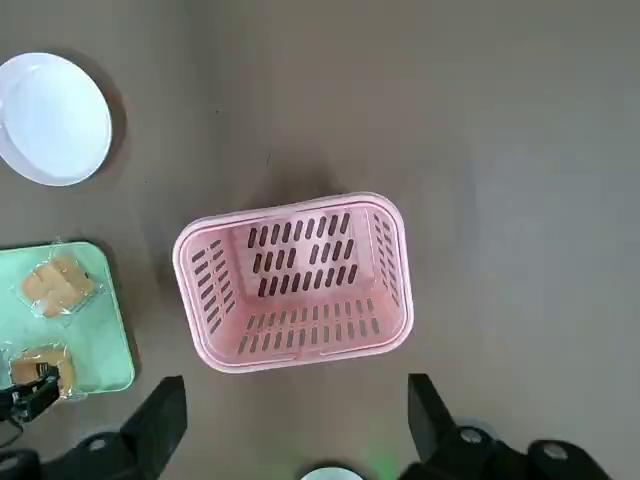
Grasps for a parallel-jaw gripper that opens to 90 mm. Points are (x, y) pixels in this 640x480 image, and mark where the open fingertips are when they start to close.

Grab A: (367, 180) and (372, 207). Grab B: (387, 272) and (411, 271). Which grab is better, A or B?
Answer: B

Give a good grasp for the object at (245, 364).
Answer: [[281, 194], [286, 222]]

